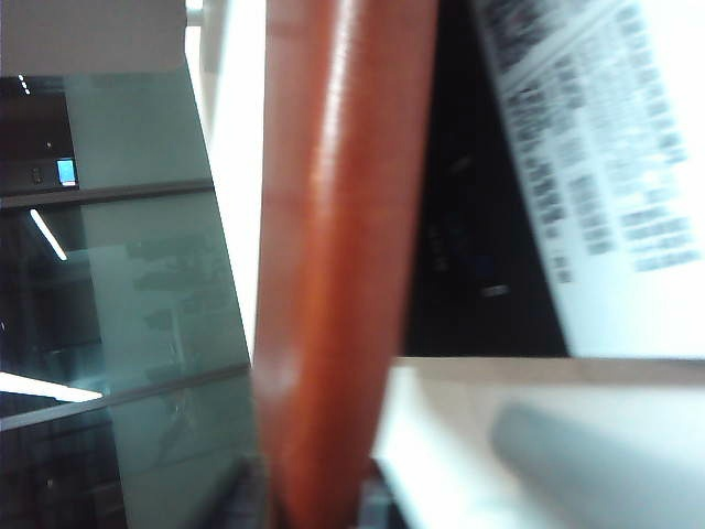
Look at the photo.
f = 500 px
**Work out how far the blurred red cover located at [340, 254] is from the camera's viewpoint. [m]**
The depth is 0.096 m.

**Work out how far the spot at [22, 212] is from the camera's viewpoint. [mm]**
I'd estimate 2750 mm.

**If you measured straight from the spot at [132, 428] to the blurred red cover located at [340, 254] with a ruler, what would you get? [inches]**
Best guess: 114.8 in.

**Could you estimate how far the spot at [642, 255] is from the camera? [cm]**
It's 9.3 cm away.

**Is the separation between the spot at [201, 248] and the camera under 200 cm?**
No

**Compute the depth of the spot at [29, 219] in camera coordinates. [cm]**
About 275.5 cm.

